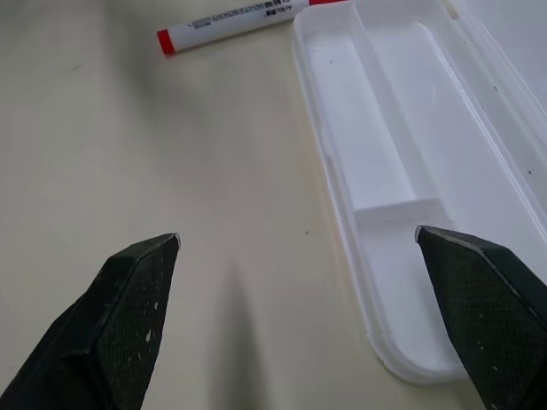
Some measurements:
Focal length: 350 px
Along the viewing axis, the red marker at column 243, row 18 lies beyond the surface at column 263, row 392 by 8.9 centimeters.
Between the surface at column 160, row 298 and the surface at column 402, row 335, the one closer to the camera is the surface at column 160, row 298.
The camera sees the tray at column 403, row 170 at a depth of 16.9 centimeters.
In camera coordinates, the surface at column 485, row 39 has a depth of 21.0 centimeters.
